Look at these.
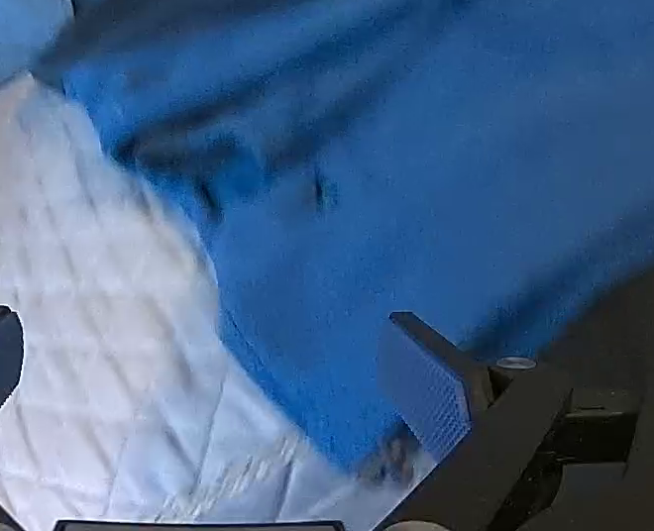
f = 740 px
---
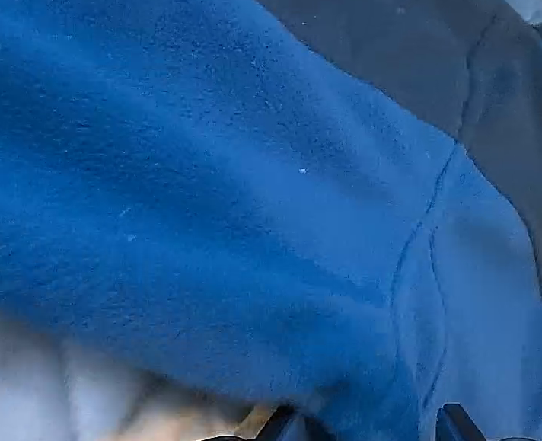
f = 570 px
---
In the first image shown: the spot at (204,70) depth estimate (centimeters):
49.6
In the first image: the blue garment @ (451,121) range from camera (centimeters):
42.8
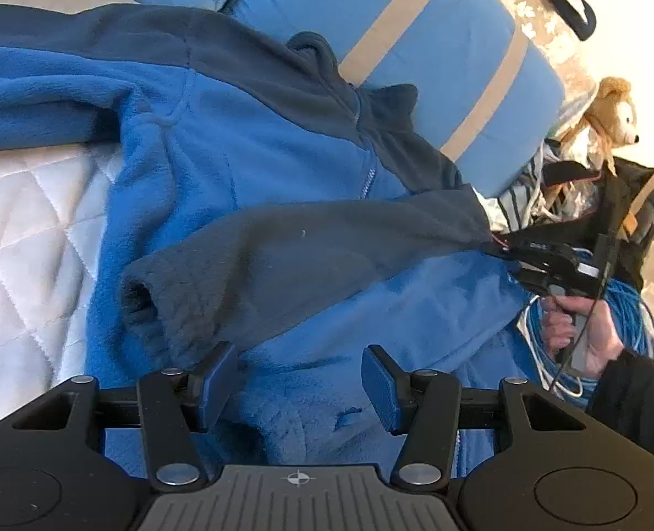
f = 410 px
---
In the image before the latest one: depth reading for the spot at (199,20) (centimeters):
13.6
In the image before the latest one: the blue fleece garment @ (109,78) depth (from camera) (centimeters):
10.9
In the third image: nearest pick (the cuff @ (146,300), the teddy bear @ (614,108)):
cuff
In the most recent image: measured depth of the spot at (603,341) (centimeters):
39.3
